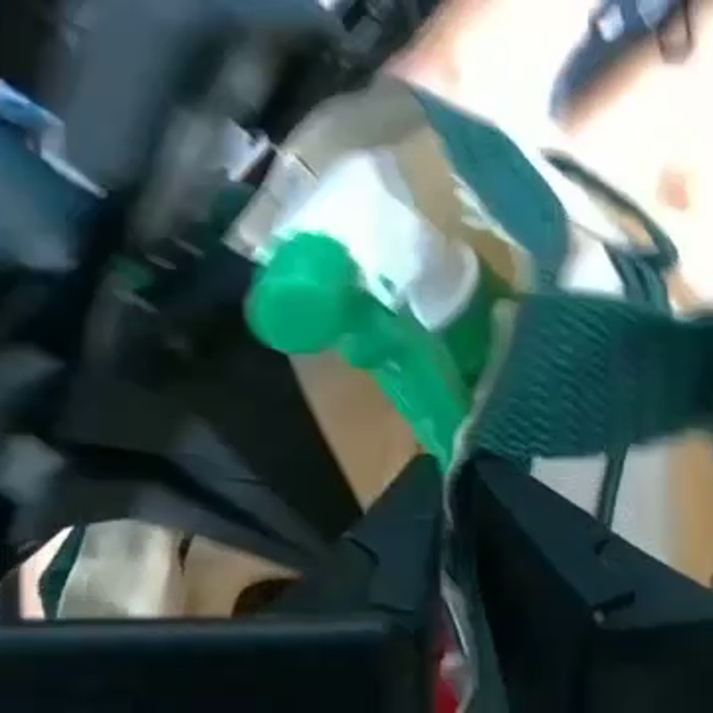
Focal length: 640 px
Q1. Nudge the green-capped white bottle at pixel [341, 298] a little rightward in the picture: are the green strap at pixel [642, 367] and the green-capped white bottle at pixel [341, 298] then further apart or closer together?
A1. Closer together.

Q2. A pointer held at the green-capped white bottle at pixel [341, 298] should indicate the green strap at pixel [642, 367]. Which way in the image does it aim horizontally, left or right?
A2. Right.

